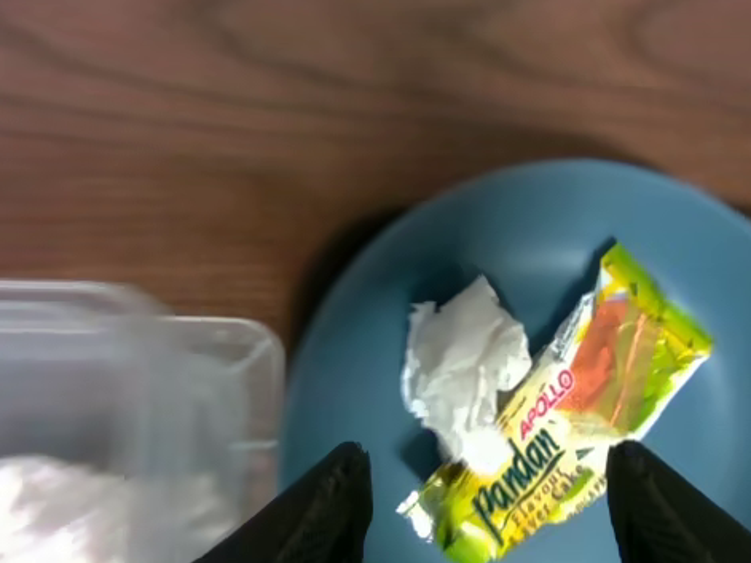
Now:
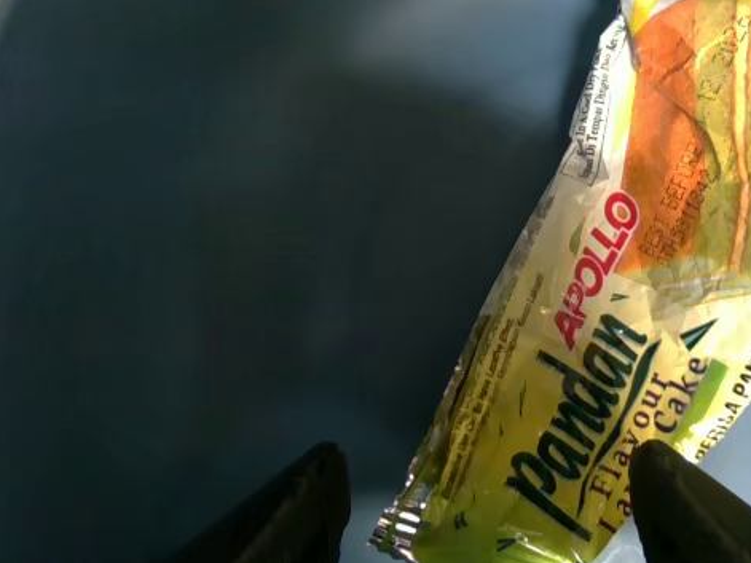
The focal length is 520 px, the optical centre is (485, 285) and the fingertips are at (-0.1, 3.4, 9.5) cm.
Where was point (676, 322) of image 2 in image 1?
[575, 443]
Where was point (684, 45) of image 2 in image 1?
[617, 319]
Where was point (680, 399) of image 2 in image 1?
[567, 484]
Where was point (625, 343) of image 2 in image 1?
[548, 447]
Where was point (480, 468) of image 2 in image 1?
[462, 489]
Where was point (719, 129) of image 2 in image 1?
[621, 360]
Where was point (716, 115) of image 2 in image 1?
[621, 354]
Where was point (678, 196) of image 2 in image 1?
[594, 382]
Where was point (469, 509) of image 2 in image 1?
[448, 510]
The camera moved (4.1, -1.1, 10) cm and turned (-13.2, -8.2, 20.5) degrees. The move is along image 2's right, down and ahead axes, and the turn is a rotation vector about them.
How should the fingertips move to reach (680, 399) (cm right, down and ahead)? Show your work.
In image 1: (567, 484)
Lens distortion: small
With the camera's turn undone = (567, 484) rotated by (13.2, 8.2, -20.5) degrees = (682, 310)
Disparity in y = 310 - 399 = -89 px
Pixels from centre = 310 - 285 = 25 px
Depth = (focal length × move down - pixels from centre × move ahead) / disparity = (520 × (-1.1) - 25 × 10) / (-89) = (-572 - 250) / (-89) = -822 / (-89) = 9.2 cm
Right of the camera = (x - centre x) × depth / focal length = (680 - 485) × 9.2 / 520 = 3.4 cm
Down from the camera = (y - centre y) × depth / focal length = (399 - 285) × 9.2 / 520 = 2.0 cm
Offset = (right, down, depth) - fingertips = (3.4, 2.0, 9.2) - (-0.1, 3.4, 9.5) = (3.5, -1.4, -0.3) cm
Would the fingertips close on that exact spot? maybe
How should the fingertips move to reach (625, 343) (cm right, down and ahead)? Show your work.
In image 1: (548, 447)
Lens distortion: small
With the camera's turn undone = (548, 447) rotated by (13.2, 8.2, -20.5) degrees = (652, 283)
Disparity in y = 283 - 343 = -60 px
Pixels from centre = 283 - 285 = -2 px
Depth = (focal length × move down - pixels from centre × move ahead) / disparity = (520 × (-1.1) - (-2) × 10) / (-60) = (-572 - (-20)) / (-60) = -552 / (-60) = 9.2 cm
Right of the camera = (x - centre x) × depth / focal length = (625 - 485) × 9.2 / 520 = 2.5 cm
Down from the camera = (y - centre y) × depth / focal length = (343 - 285) × 9.2 / 520 = 1.0 cm
Offset = (right, down, depth) - fingertips = (2.5, 1.0, 9.2) - (-0.1, 3.4, 9.5) = (2.6, -2.4, -0.3) cm
Would the fingertips close on that exact spot? no
